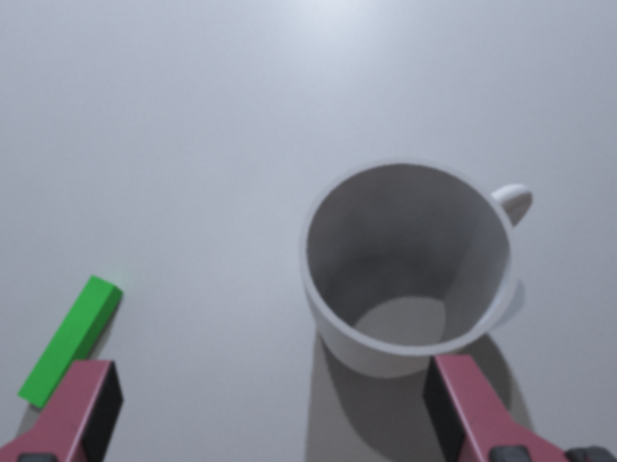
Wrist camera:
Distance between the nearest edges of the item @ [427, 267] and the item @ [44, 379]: 4.0 in
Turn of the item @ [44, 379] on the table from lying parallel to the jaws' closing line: 64 degrees
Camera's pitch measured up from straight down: 26 degrees
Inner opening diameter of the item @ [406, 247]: 2.8 in
